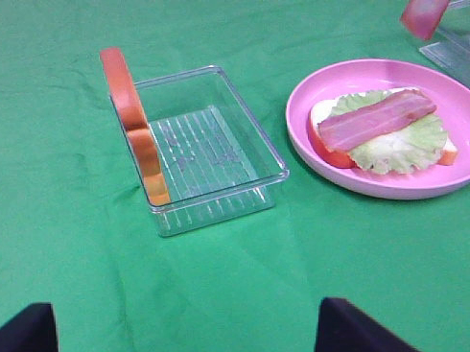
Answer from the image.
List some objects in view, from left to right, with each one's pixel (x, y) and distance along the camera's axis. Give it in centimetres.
bread slice: [320, 110]; 52.3 cm
tomato slice: [340, 159]; 48.0 cm
bacon slice: [345, 131]; 48.2 cm
lettuce leaf: [419, 145]; 47.6 cm

